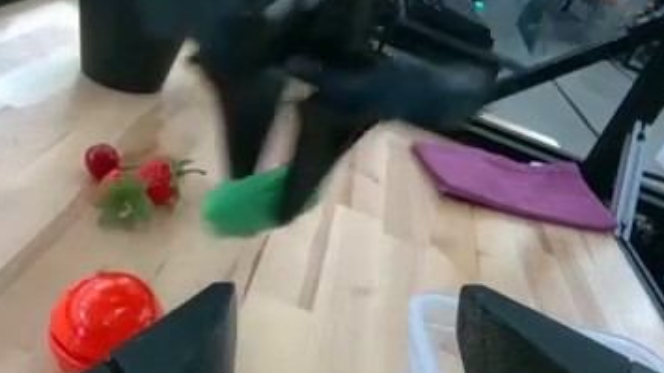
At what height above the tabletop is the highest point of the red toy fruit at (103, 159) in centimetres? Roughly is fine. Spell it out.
Two centimetres.
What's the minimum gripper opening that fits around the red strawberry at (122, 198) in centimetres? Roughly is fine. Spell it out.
Four centimetres.
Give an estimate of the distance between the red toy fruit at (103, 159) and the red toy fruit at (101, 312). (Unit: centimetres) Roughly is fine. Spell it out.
Eighteen centimetres.
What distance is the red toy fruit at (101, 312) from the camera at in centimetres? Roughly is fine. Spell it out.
Twenty-eight centimetres.
